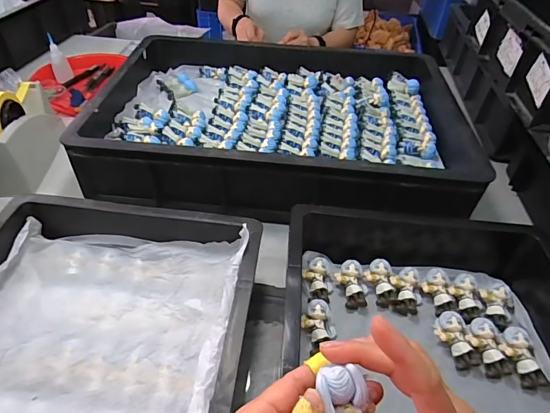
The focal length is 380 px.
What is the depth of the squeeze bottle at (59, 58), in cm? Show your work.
Edges: (48, 32), (65, 82)
Actual span ≈ 12.0 cm
Span in pixels = sqrt((65 - 48)^2 + (82 - 32)^2) = 53 px
Distance = focal length * actual span / span in pixels = 380 * 12.0 / 53 = 86.0 cm
